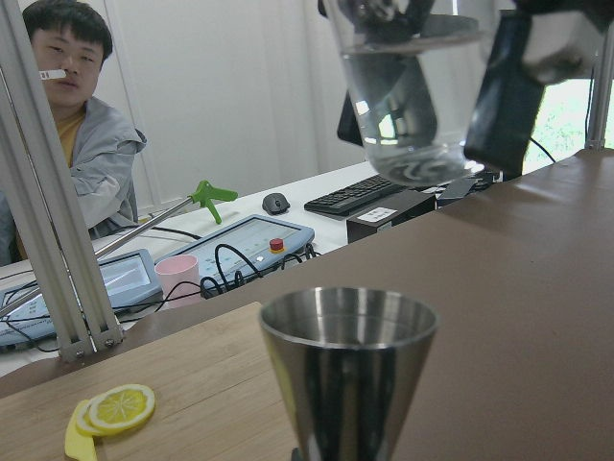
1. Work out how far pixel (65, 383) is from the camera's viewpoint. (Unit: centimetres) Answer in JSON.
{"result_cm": 46.2}
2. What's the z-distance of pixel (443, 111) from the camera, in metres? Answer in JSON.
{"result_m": 0.173}
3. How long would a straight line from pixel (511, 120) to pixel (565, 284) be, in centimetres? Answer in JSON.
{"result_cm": 49.2}
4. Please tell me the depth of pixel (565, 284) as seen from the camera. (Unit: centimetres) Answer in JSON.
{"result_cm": 56.9}
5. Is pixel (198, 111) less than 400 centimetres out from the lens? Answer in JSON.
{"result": true}
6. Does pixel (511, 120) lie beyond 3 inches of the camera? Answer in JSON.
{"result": true}
